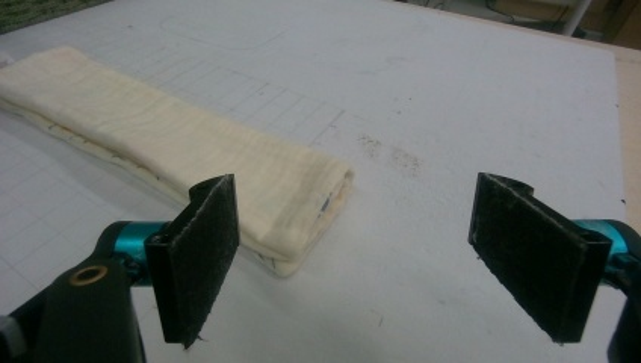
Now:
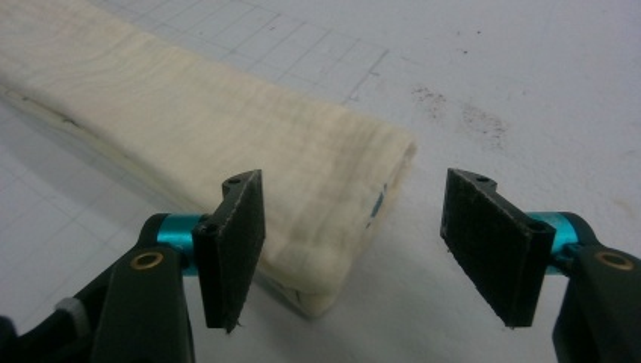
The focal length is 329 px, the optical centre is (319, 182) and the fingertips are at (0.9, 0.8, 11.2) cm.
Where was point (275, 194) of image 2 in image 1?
[263, 202]
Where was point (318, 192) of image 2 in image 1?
[290, 200]
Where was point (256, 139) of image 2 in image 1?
[251, 169]
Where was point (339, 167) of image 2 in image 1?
[304, 184]
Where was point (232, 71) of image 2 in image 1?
[233, 124]
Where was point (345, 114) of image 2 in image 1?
[309, 152]
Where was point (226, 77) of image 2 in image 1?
[230, 128]
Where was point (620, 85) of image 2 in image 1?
[502, 136]
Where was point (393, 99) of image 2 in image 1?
[345, 143]
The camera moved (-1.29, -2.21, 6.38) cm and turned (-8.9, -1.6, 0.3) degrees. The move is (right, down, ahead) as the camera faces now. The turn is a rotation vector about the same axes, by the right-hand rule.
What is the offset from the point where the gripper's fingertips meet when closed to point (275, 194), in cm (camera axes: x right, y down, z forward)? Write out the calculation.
Match in image 1: (263, 202)
Lens distortion: small
Without the rotation = (263, 202) rotated by (8.9, 1.6, -0.3) degrees = (272, 151)
Parallax in y = 151 - 194 = -43 px
Pixels from centre = 151 - 182 = -31 px
Depth = (focal length × move down - pixels from centre × move ahead) / parallax = (329 × (-2.21) - (-31) × 6.38) / (-43) = (-727.09 - (-197.78)) / (-43) = -529.31 / (-43) = 12.3 cm
Right of the camera = (x - centre x) × depth / focal length = (275 - 319) × 12.3 / 329 = -1.6 cm
Down from the camera = (y - centre y) × depth / focal length = (194 - 182) × 12.3 / 329 = 0.4 cm
From the fingertips = (right, down, depth) - fingertips = (-1.6, 0.4, 12.3) - (0.9, 0.8, 11.2) = (-2.5, -0.4, 1.1) cm
Would the fingertips close on that exact spot? maybe
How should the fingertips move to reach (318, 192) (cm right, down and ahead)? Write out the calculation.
Match in image 1: (290, 200)
Lens distortion: small
Without the rotation = (290, 200) rotated by (8.9, 1.6, -0.3) degrees = (299, 149)
Parallax in y = 149 - 192 = -43 px
Pixels from centre = 149 - 182 = -33 px
Depth = (focal length × move down - pixels from centre × move ahead) / parallax = (329 × (-2.21) - (-33) × 6.38) / (-43) = (-727.09 - (-210.54)) / (-43) = -516.55 / (-43) = 12.0 cm
Right of the camera = (x - centre x) × depth / focal length = (318 - 319) × 12.0 / 329 = 0.0 cm
Down from the camera = (y - centre y) × depth / focal length = (192 - 182) × 12.0 / 329 = 0.4 cm
From the fingertips = (right, down, depth) - fingertips = (0.0, 0.4, 12.0) - (0.9, 0.8, 11.2) = (-0.9, -0.4, 0.8) cm
Would the fingertips close on that exact spot? maybe
